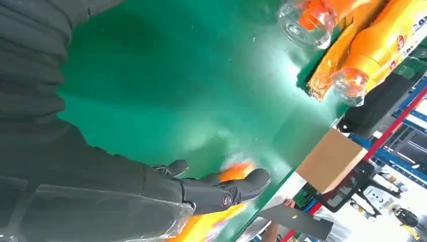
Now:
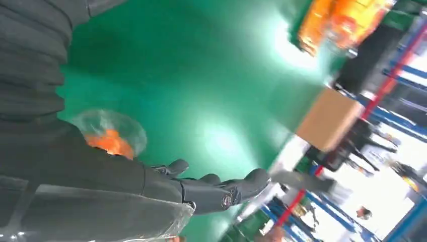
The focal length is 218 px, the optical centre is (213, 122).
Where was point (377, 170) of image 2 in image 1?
[378, 213]
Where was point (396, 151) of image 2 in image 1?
[399, 196]
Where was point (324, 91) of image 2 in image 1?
[329, 132]
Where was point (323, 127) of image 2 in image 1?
[325, 168]
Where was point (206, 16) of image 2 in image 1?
[214, 64]
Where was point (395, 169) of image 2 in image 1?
[395, 212]
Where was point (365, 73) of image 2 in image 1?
[372, 118]
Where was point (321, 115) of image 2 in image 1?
[324, 155]
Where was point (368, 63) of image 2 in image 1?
[376, 109]
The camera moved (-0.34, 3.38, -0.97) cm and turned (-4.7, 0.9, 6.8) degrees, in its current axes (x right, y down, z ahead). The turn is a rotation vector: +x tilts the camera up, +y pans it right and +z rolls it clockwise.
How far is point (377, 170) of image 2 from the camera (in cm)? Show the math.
Match in image 1: (378, 213)
Lens distortion: small
Without the rotation = (378, 213) rotated by (4.7, -0.9, -6.8) degrees = (377, 173)
Parallax in y = 173 - 170 = 3 px, too small to triangulate
Depth by eye ≈ 285.5 cm
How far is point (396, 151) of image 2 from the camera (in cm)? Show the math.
Match in image 1: (399, 196)
Lens distortion: small
Without the rotation = (399, 196) rotated by (4.7, -0.9, -6.8) degrees = (396, 154)
Parallax in y = 154 - 151 = 3 px, too small to triangulate
Depth by eye ≈ 274.3 cm
